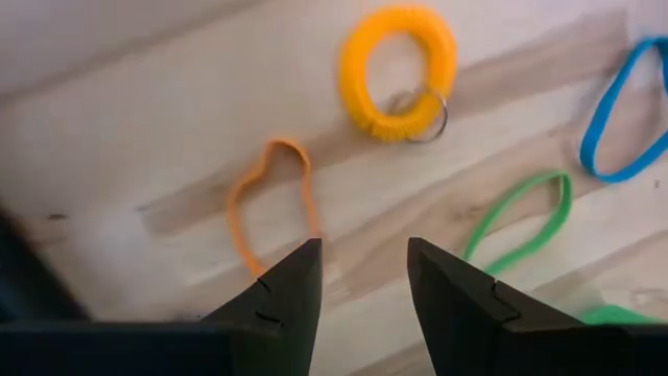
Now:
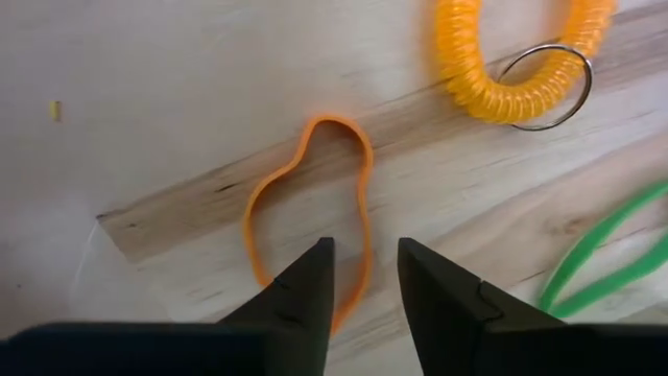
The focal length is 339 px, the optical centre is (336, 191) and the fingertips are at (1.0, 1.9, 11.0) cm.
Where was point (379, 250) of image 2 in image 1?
[325, 232]
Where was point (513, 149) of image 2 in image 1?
[413, 158]
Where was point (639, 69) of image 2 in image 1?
[493, 100]
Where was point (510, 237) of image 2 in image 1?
[425, 221]
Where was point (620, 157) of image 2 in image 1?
[496, 160]
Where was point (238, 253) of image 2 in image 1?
[227, 233]
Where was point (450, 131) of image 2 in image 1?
[364, 147]
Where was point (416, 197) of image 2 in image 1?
[347, 193]
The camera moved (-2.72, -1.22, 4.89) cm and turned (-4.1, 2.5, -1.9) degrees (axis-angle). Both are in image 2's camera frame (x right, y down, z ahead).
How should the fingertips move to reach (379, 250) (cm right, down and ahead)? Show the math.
Match in image 1: (325, 232)
Lens distortion: small
Without the rotation = (325, 232) rotated by (4.1, -2.5, 1.9) degrees = (309, 207)
Disparity in x = 309 - 379 = -70 px
Pixels from centre = 309 - 336 = -27 px
Depth = (focal length × move right - pixels from centre × move ahead) / disparity = (339 × (-2.72) - (-27) × 4.89) / (-70) = (-922.08 - (-132.03)) / (-70) = -790.05 / (-70) = 11.3 cm
Right of the camera = (x - centre x) × depth / focal length = (379 - 336) × 11.3 / 339 = 1.4 cm
Down from the camera = (y - centre y) × depth / focal length = (250 - 191) × 11.3 / 339 = 2.0 cm
Offset = (right, down, depth) - fingertips = (1.4, 2.0, 11.3) - (1.0, 1.9, 11.0) = (0.4, 0.1, 0.3) cm
Between the fingers? yes
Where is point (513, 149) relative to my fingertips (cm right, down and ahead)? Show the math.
Match in image 1: (413, 158)
Lens distortion: small
Without the rotation = (413, 158) rotated by (4.1, -2.5, 1.9) degrees = (400, 136)
Disparity in x = 400 - 513 = -113 px
Pixels from centre = 400 - 336 = 64 px
Depth = (focal length × move right - pixels from centre × move ahead) / disparity = (339 × (-2.72) - 64 × 4.89) / (-113) = (-922.08 - 312.96) / (-113) = -1235.04 / (-113) = 10.9 cm
Right of the camera = (x - centre x) × depth / focal length = (513 - 336) × 10.9 / 339 = 5.7 cm
Down from the camera = (y - centre y) × depth / focal length = (149 - 191) × 10.9 / 339 = -1.4 cm
Offset = (right, down, depth) - fingertips = (5.7, -1.4, 10.9) - (1.0, 1.9, 11.0) = (4.7, -3.3, -0.1) cm
Between the fingers? no
